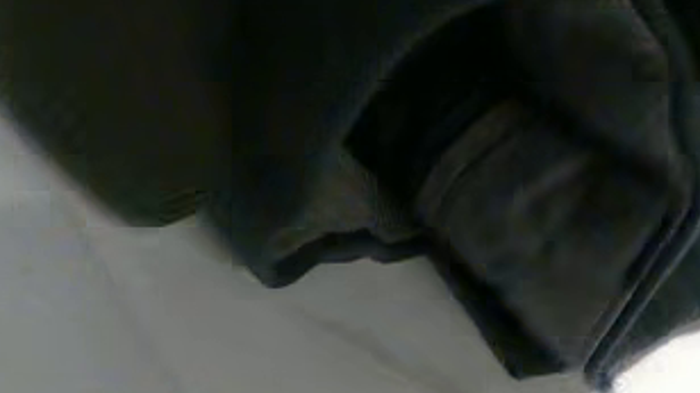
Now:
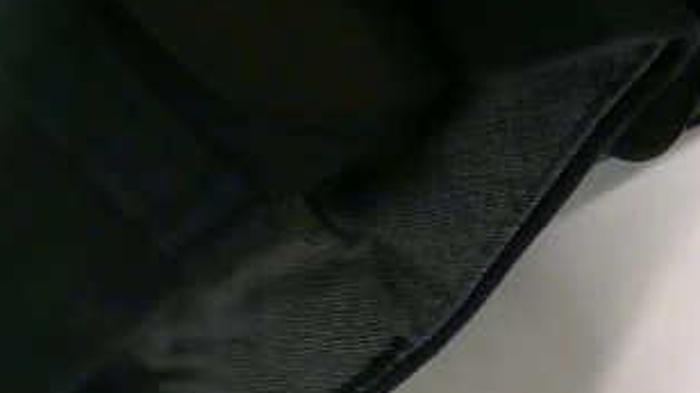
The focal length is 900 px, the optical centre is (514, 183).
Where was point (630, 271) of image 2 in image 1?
out of view
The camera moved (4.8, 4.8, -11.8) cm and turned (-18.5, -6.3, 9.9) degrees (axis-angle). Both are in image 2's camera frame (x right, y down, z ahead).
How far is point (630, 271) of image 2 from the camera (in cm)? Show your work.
Same point in image 1: out of view, so can't triangulate
Estimated depth ≈ 25.0 cm
